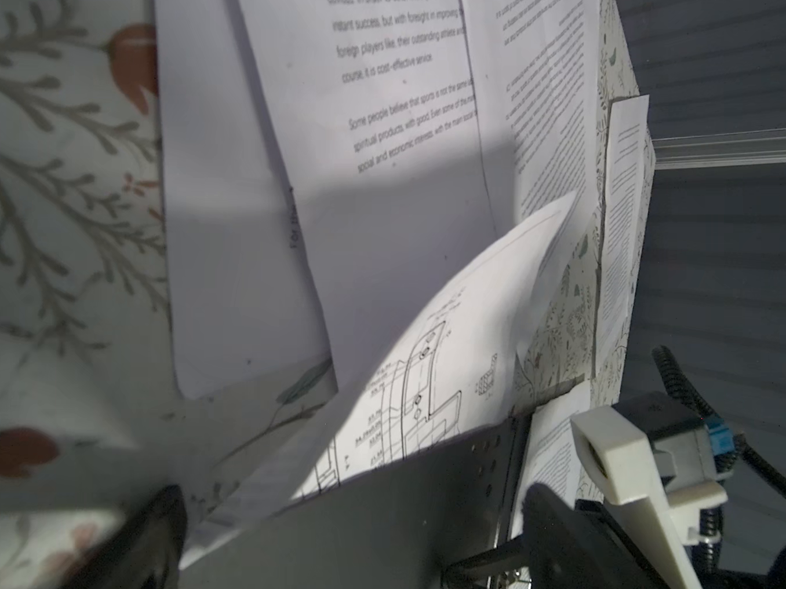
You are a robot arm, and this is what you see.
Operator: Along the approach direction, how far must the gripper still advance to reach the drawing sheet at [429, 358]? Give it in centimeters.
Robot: 8.3
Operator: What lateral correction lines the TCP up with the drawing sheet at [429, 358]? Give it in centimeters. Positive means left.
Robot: -3.6
